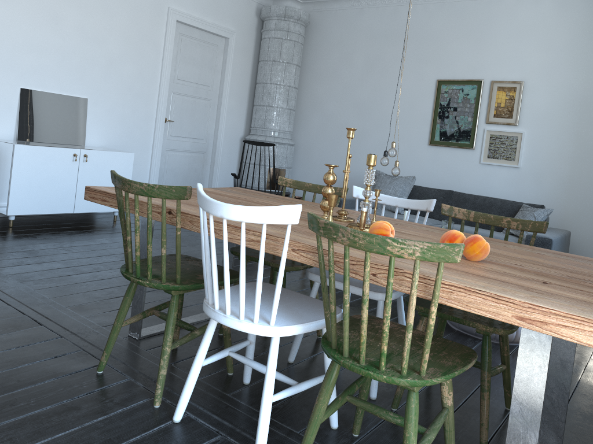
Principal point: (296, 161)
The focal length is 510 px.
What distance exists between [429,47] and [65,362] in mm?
5470

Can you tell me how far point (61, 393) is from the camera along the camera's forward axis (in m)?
1.88

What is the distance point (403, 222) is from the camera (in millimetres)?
2406

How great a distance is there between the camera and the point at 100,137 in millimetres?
5588

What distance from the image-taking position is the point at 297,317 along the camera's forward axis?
5.63ft

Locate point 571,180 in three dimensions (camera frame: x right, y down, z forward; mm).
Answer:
(2891, 198, 5365)

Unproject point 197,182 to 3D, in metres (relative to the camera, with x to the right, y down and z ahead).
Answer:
(-1.34, 0.28, 6.88)

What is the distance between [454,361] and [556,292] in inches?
14.3

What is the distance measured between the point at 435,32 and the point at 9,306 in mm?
5425

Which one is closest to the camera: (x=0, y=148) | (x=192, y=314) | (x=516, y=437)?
(x=516, y=437)

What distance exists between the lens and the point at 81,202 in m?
4.89

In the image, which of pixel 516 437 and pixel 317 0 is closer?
pixel 516 437

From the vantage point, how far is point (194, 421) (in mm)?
1809

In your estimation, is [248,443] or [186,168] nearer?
[248,443]

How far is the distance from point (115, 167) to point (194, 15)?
2.36 metres

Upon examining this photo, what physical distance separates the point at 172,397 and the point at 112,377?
0.94ft

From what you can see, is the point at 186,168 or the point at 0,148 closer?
the point at 0,148

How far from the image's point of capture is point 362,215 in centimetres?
187

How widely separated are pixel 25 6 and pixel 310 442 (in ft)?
15.7

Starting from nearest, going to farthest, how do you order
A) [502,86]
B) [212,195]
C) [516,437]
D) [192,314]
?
[516,437] < [212,195] < [192,314] < [502,86]

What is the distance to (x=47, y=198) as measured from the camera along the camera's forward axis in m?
4.62

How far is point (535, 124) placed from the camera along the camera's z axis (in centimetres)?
560

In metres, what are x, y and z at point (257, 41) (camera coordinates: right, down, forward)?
(-0.56, -1.74, 7.43)
